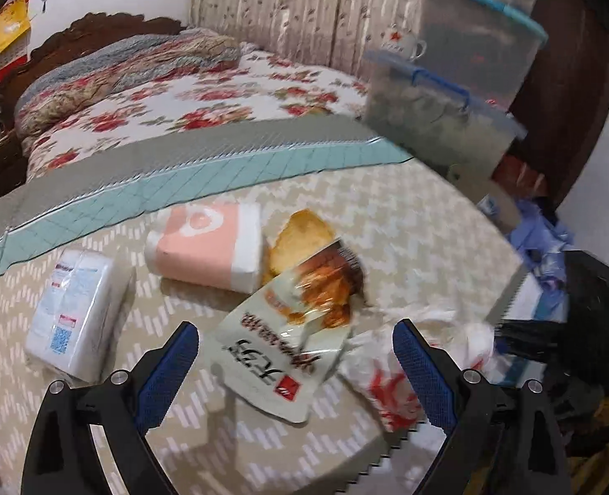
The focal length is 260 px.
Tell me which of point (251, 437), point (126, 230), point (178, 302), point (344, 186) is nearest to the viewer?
point (251, 437)

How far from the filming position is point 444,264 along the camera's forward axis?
0.851 ft

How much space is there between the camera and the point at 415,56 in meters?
0.489

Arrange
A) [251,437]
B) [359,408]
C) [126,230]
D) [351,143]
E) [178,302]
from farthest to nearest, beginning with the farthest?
[351,143] → [126,230] → [178,302] → [359,408] → [251,437]

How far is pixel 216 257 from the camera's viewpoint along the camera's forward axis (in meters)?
0.158

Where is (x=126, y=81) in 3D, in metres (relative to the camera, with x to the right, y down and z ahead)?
(-0.860, -0.829, 0.825)

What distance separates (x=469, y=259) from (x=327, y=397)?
248 mm

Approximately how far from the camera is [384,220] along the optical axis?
0.290 meters

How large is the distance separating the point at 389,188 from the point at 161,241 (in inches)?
11.93

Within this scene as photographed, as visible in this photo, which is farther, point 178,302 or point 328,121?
point 328,121

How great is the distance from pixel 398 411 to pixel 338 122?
547mm

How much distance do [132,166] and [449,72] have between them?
0.736 metres

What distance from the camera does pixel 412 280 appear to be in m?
0.234

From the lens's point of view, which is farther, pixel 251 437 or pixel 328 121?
pixel 328 121

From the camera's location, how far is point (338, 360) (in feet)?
0.543

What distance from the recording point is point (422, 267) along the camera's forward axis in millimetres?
249

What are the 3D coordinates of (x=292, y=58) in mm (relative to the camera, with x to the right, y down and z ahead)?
(-66, -1188, 1287)

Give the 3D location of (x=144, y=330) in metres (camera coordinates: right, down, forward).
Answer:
(-0.116, 0.059, 0.151)

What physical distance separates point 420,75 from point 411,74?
0.023 meters

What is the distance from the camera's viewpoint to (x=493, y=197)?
51.5 centimetres

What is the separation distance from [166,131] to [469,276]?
2.231 ft

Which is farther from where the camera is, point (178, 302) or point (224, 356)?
point (178, 302)

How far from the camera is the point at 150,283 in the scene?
0.178 metres
